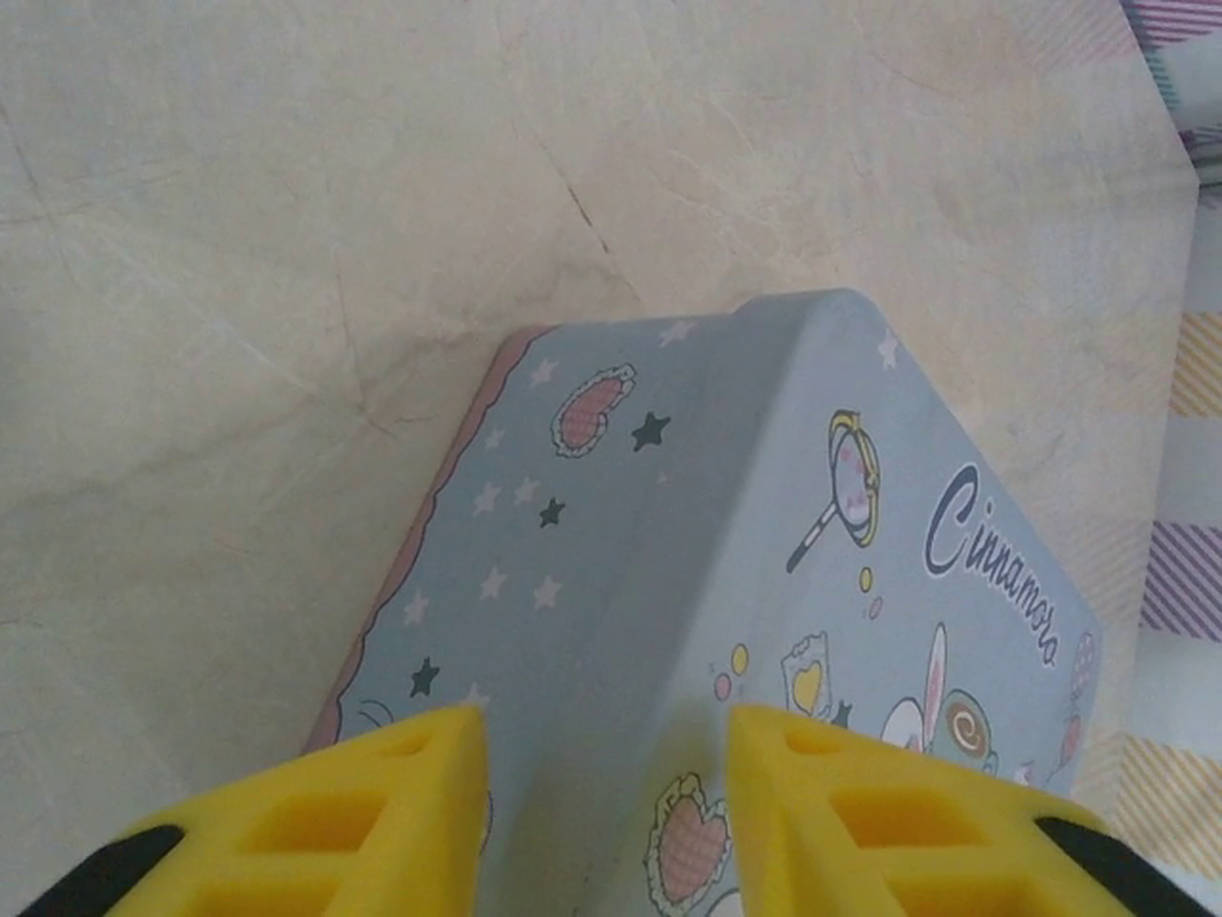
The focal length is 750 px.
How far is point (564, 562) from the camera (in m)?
0.109
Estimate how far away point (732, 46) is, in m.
0.199
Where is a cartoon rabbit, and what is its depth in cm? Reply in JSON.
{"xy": [948, 726], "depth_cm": 13.9}
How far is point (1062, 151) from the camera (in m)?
0.372
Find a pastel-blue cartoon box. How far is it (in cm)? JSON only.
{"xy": [684, 516], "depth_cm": 9.8}
